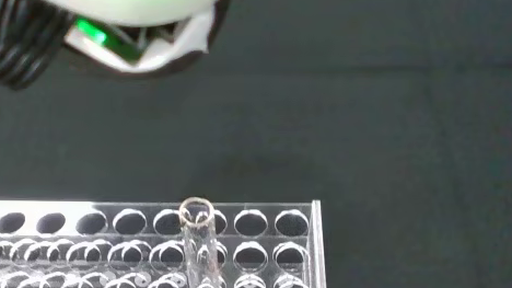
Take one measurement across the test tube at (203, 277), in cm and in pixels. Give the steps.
Actual size ≈ 1.6 cm
Endpoints: (188, 278), (220, 276)
Size in the image = √((220 − 188)² + (278 − 276)²) = 32 px
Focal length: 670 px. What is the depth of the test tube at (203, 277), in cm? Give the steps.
Distance = focal length × actual size / size in the image = 670 × 1.6 / 32 = 33.5 cm
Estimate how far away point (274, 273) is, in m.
0.386
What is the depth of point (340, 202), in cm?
48.6
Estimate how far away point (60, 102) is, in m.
0.558
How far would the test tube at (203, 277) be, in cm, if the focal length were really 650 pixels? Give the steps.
Distance = focal length × actual size / size in the image = 650 × 1.6 / 32 = 32.5 cm
